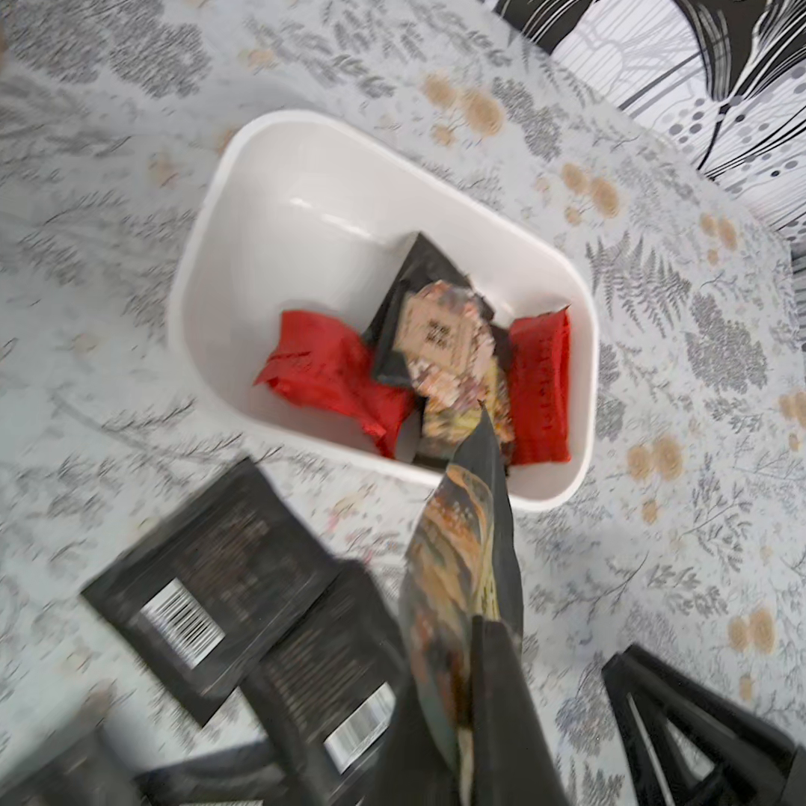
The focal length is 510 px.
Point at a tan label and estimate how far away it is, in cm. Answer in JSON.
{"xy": [433, 330], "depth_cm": 30.5}
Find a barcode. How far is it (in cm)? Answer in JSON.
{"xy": [173, 611], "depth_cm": 23.5}
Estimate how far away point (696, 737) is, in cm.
22.9
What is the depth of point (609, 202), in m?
0.496
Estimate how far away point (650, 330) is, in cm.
48.5
